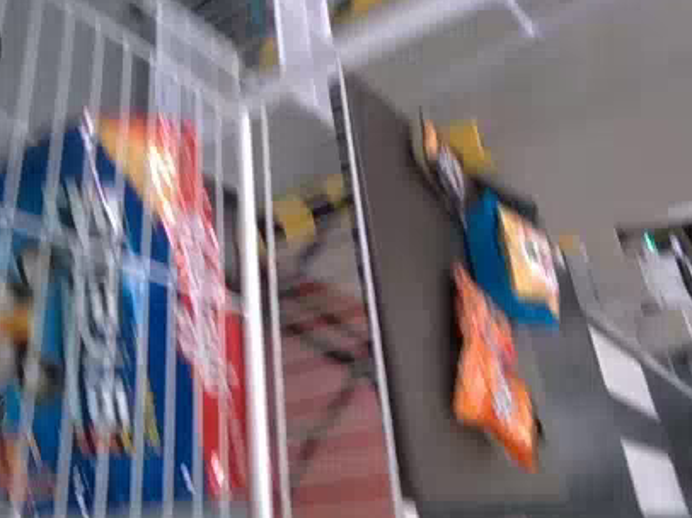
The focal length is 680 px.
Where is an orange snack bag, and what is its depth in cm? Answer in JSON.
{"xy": [491, 402], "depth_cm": 113.3}
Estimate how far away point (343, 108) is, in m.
1.24
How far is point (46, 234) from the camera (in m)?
0.46
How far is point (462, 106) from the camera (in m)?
1.64
